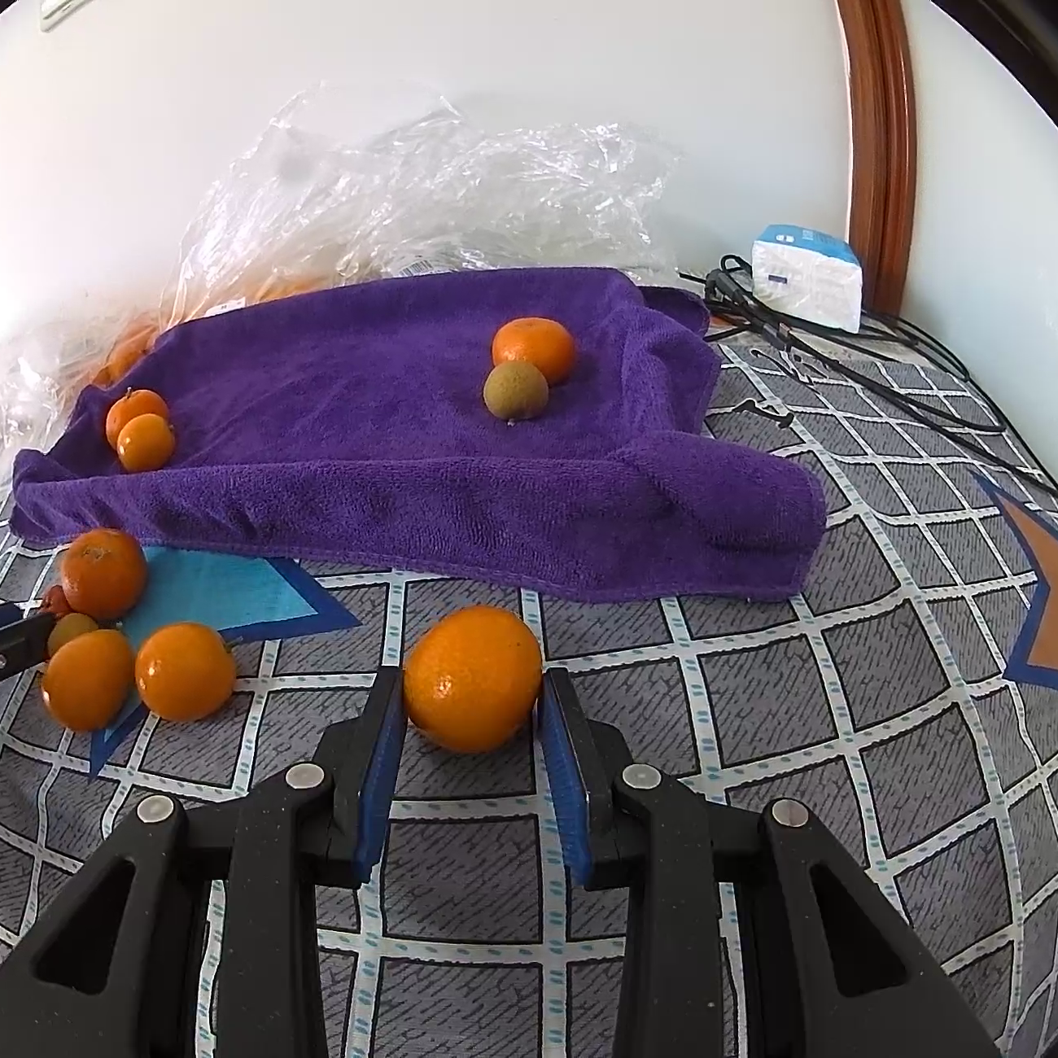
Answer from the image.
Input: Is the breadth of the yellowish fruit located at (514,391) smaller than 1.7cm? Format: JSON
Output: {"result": false}
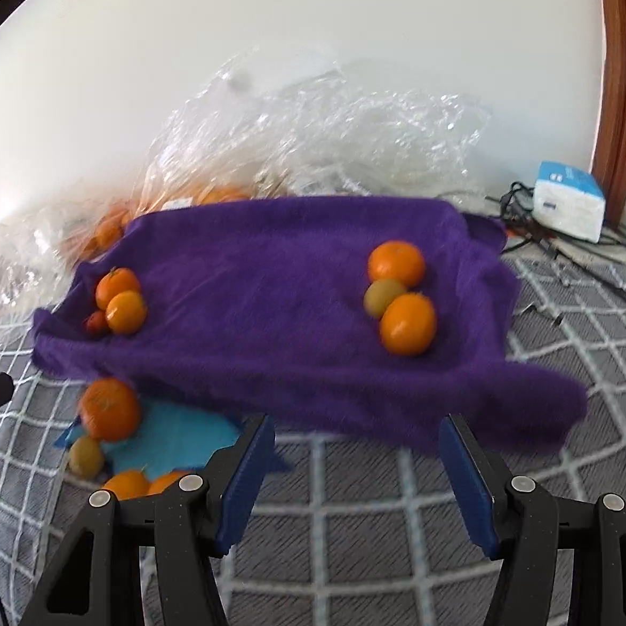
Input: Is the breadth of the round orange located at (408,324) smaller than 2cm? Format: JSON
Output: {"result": false}
